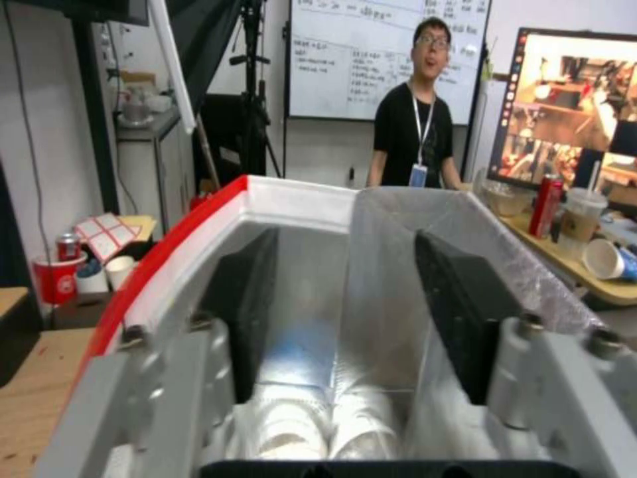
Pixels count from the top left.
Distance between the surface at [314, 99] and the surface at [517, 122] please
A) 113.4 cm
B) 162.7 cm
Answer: B
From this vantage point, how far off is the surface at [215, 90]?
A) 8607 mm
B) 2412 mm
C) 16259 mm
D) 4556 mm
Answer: B
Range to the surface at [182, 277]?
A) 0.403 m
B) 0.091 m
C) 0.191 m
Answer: C
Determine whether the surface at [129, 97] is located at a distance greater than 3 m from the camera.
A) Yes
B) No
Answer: B
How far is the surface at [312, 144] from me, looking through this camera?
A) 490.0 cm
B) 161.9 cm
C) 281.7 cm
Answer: C
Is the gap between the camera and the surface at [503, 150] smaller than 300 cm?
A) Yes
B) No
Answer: A
